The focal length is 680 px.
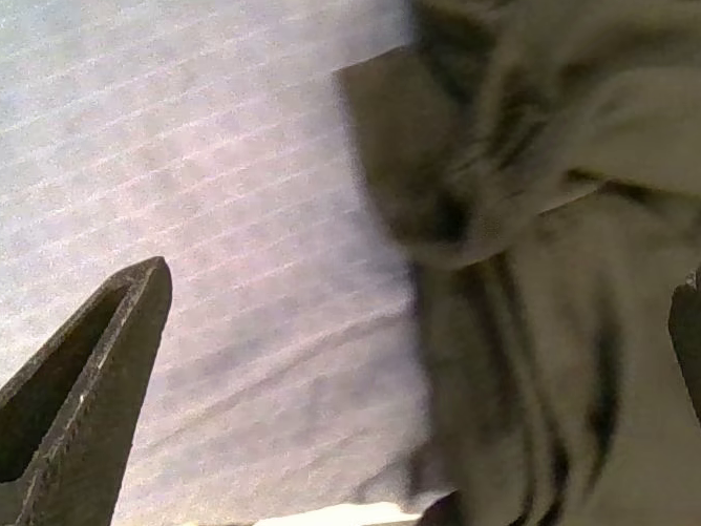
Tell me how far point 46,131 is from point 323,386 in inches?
3.89

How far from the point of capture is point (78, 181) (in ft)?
0.559

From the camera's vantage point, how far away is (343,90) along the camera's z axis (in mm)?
178

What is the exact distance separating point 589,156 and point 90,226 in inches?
5.12

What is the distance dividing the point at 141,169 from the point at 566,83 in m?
0.113

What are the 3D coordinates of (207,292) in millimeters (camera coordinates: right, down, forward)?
(-38, 8, 182)

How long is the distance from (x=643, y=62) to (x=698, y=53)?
1.9 cm

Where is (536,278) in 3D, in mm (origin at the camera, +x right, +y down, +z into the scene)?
(51, 4, 188)

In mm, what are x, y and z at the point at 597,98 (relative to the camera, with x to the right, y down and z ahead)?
(64, -43, 180)

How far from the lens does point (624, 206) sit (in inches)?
7.69

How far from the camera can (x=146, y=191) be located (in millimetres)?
173

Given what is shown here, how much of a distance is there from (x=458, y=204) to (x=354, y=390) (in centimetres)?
6.1

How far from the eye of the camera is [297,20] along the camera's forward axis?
0.173 meters

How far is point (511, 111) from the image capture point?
0.609 feet

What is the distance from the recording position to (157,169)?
0.173 m

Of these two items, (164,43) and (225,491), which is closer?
(164,43)

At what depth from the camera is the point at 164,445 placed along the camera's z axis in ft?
0.654

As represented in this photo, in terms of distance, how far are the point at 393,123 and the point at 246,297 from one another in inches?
2.37

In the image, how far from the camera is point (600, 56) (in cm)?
18.6
